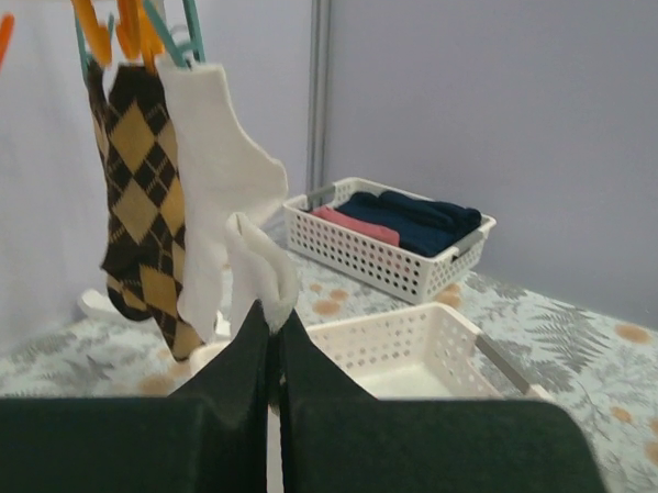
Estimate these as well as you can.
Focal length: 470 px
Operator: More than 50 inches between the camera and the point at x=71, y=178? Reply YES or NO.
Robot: NO
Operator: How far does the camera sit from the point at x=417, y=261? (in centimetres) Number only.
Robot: 66.6
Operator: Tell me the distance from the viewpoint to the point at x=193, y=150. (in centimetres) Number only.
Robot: 29.8
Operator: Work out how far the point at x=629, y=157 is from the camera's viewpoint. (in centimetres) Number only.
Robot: 70.5
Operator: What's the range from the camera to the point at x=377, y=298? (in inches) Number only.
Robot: 28.2
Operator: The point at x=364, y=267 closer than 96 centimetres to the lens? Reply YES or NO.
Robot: YES
